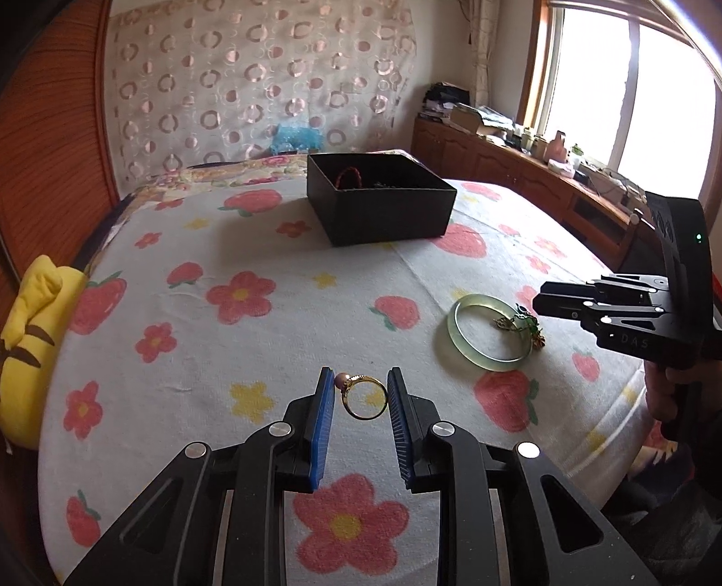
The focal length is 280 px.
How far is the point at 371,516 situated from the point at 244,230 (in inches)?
10.67

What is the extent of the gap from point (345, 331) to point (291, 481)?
0.129 metres

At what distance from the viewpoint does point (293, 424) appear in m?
0.076

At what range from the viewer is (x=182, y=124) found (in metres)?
1.427

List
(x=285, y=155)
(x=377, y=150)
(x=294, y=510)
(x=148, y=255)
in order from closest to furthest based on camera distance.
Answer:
1. (x=294, y=510)
2. (x=148, y=255)
3. (x=285, y=155)
4. (x=377, y=150)

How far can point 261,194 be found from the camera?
0.343 metres

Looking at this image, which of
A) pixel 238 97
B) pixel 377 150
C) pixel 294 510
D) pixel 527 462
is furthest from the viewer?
pixel 377 150

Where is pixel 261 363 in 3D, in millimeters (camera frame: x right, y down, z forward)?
(-61, 42, 160)

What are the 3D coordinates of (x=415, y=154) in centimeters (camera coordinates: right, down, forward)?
(46.4, -118.6, 216.7)

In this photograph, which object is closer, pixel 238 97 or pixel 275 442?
pixel 275 442

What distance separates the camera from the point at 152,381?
0.136m

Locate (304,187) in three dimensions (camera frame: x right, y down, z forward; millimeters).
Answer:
(-79, -148, 368)

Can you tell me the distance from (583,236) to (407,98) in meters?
1.710

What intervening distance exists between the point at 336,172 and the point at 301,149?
1779 millimetres

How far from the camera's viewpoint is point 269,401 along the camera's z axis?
0.466ft

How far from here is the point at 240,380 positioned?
0.149m

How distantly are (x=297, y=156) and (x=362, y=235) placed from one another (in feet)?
4.318

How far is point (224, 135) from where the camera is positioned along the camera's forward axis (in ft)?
5.339

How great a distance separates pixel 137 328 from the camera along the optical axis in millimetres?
164

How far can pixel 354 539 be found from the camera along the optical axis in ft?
0.300

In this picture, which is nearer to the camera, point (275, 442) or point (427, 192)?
point (275, 442)

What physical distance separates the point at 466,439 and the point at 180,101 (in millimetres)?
2253

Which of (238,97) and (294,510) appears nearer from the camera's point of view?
(294,510)
